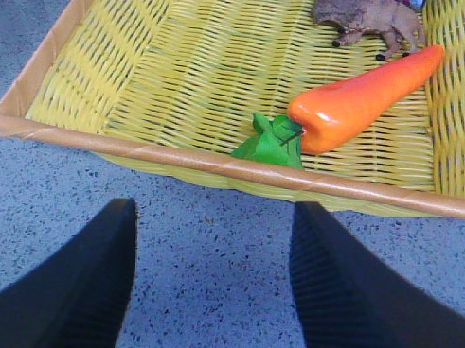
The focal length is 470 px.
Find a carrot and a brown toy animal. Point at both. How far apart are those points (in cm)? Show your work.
Carrot: pixel (334, 112), depth ≈ 28.7 cm
Brown toy animal: pixel (362, 10), depth ≈ 36.2 cm
Difference in the image plane ≈ 8.9 cm
Depth difference = 36.2 − 28.7 = 7.5 cm
Total distance = √(difference in the image plane² + depth difference²) = √(8.9² + 7.5²) = 11.6 cm
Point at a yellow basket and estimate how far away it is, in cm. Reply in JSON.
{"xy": [152, 74], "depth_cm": 35.5}
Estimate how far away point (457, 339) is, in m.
0.062
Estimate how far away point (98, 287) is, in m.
0.074
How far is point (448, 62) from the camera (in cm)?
33.5
